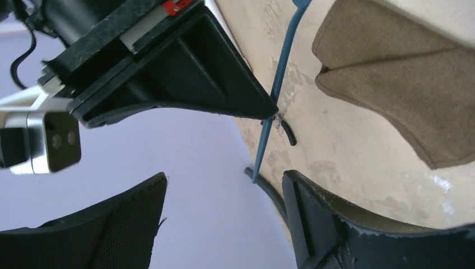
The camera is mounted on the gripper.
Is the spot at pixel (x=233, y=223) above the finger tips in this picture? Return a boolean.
False.

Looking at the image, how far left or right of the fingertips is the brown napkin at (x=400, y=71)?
Estimate: 193 millimetres right.

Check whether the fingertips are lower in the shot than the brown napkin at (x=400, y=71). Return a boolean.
True.

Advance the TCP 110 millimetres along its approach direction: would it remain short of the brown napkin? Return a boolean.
true

